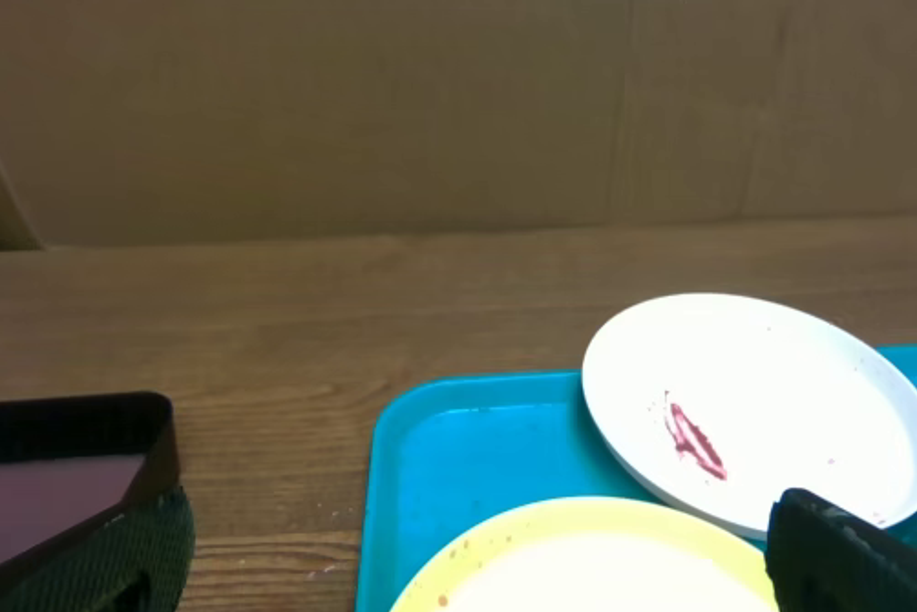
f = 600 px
[request] If you want to line up with the yellow-green plate @ (x=574, y=565), is it a left or a right move?
[reply] right
[request] Give me the fingertip distance to the white plate @ (x=810, y=413). (in millimeters) Just the number.
[reply] 311
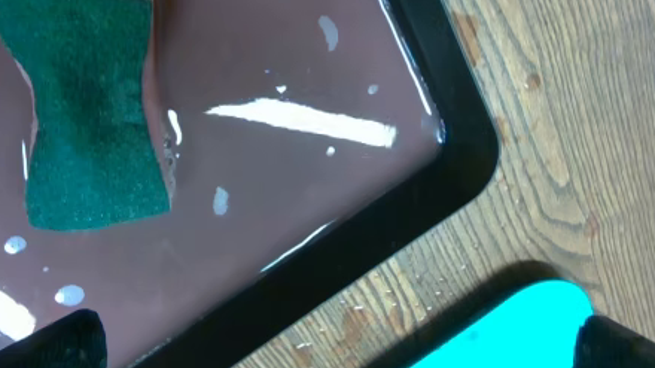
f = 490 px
[request] If you want to line up with the sponge @ (x=75, y=30), is it a left or a right move?
[reply] left
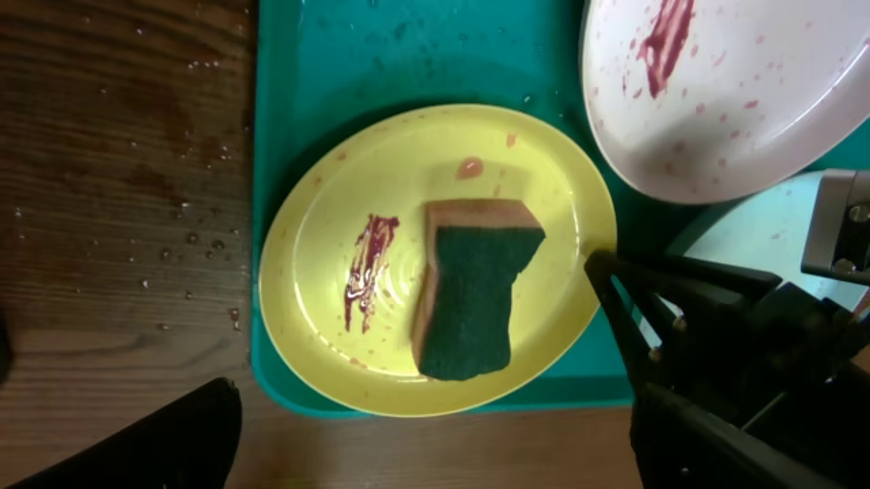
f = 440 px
[request] If you want to line up with the yellow-green plate @ (x=388, y=170), is it a left or a right move?
[reply] left
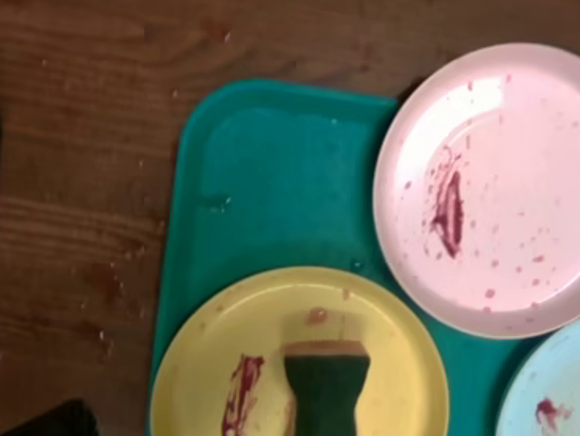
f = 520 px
[request] If you want to line up with the tray @ (x=271, y=203), is it a left or a right move?
[reply] left
